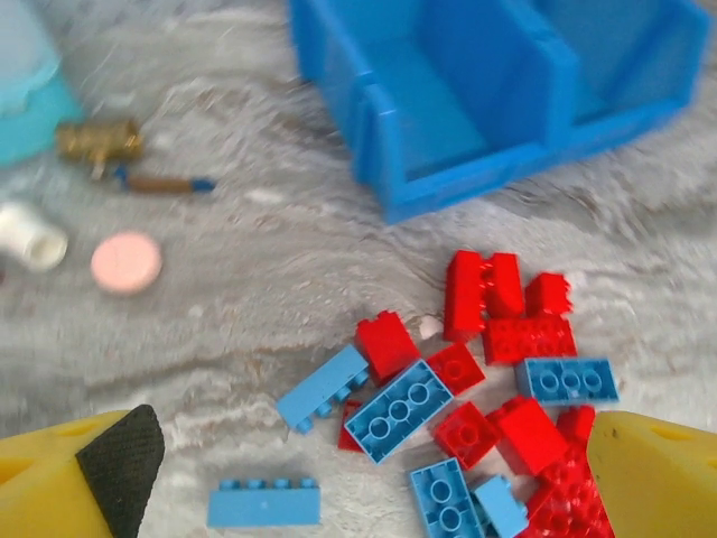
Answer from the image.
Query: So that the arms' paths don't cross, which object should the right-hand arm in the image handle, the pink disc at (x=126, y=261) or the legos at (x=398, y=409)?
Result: the legos
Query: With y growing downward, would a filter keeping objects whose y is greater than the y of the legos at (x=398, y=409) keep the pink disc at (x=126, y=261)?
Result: no
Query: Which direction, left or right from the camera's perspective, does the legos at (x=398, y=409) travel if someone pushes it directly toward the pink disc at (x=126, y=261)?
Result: left
